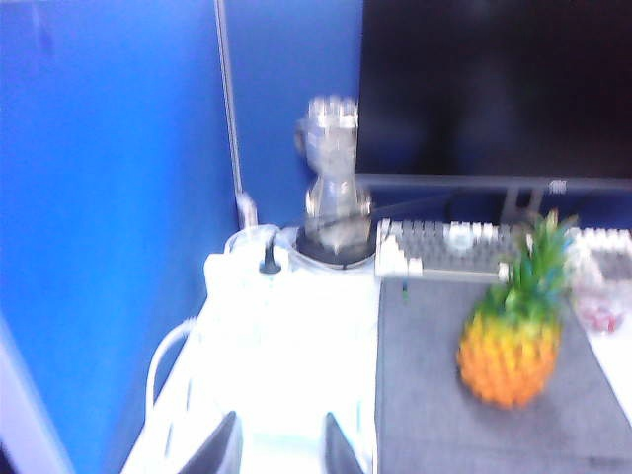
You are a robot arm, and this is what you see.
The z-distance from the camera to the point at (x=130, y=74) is 46.3 centimetres.
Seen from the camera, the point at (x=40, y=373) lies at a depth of 34.7 centimetres.
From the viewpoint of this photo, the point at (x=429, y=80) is 61.7 centimetres away.
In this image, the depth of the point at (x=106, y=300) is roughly 43.4 centimetres.
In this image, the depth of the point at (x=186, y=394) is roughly 54.1 centimetres.
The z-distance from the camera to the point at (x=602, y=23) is 57.2 centimetres.
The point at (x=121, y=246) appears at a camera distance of 46.1 centimetres.
